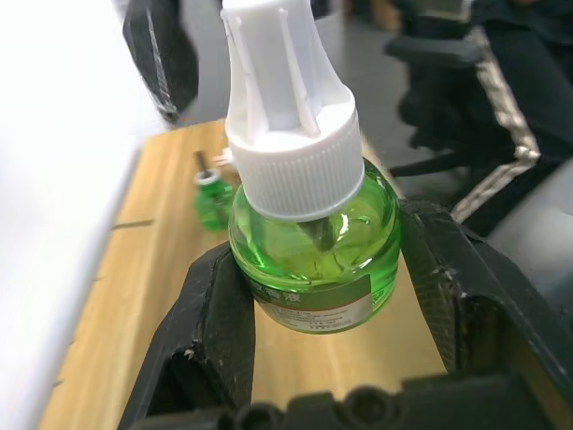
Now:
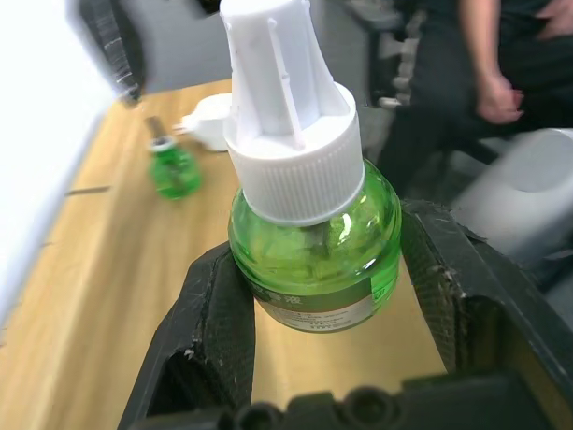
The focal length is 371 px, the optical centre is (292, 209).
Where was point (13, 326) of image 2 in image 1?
[70, 362]
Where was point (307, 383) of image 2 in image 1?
hidden
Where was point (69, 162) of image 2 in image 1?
[113, 195]
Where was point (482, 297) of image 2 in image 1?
on the gripper
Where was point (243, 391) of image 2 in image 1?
on the gripper
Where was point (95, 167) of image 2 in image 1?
[139, 200]
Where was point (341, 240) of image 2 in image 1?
moved
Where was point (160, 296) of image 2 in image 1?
hidden
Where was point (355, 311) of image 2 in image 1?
on the gripper
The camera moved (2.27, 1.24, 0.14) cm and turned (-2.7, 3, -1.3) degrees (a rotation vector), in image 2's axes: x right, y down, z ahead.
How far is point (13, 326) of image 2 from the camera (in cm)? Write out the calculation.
In image 1: (70, 362)
Lens distortion: small
With the camera's turn undone = (70, 362) rotated by (2.7, -3, 1.3) degrees = (44, 341)
Parallax in x = 44 - 13 = 31 px
Pixels from centre = 44 - 292 = -248 px
Depth = (focal length * move right - pixels from centre * move ahead) / parallax = (371 * 2.27 - (-248) * 0.14) / 31 = (842.17 - (-34.72)) / 31 = 876.89 / 31 = 28.3 cm
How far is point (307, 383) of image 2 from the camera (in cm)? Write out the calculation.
In image 1: hidden, so can't triangulate
Depth: about 21.3 cm
